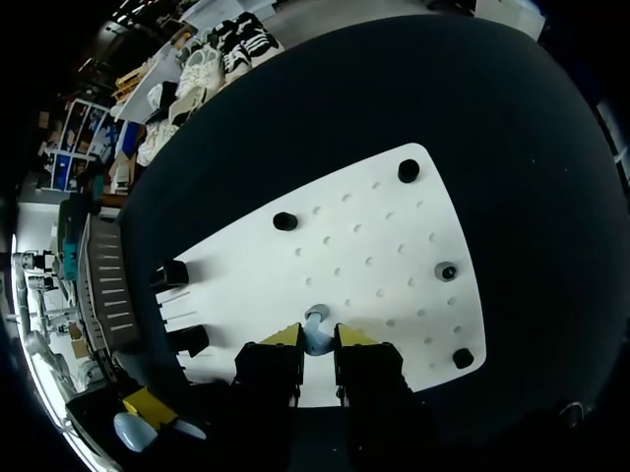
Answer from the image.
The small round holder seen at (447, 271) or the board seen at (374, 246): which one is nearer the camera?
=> Pretty sure it's the small round holder.
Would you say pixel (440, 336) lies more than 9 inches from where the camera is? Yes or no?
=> No
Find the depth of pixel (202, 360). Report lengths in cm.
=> 16.5 centimetres.
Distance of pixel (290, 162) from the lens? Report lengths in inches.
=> The depth is 5.6 inches.
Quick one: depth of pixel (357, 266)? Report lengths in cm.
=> It's roughly 12.0 centimetres from the lens.
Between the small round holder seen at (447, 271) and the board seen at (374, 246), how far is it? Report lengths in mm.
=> It comes to 45 millimetres.
